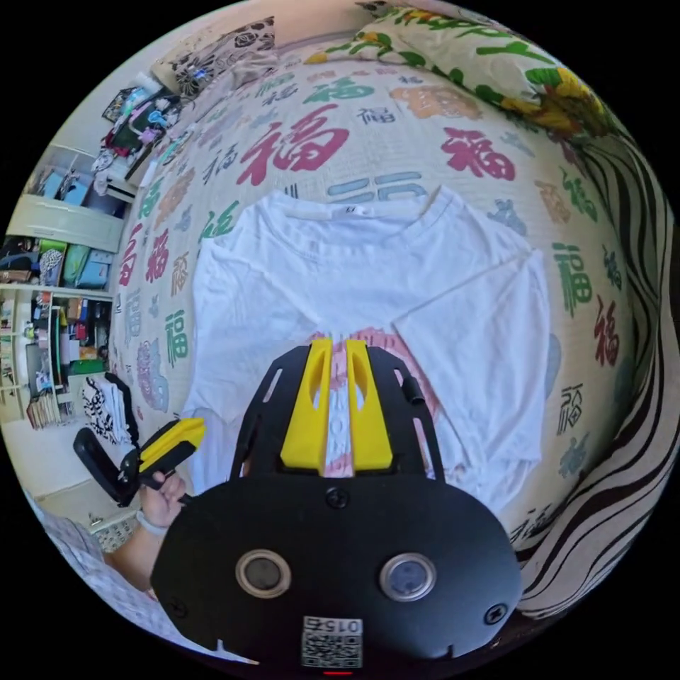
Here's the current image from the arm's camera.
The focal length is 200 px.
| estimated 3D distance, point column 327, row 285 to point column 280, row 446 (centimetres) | 19.6 |
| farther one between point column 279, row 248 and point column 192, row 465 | point column 192, row 465 |
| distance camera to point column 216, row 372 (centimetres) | 27.5 |
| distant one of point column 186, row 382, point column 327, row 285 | point column 186, row 382 |
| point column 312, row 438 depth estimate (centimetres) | 6.5 |
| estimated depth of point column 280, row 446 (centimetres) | 6.2 |
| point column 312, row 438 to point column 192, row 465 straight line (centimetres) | 47.5 |
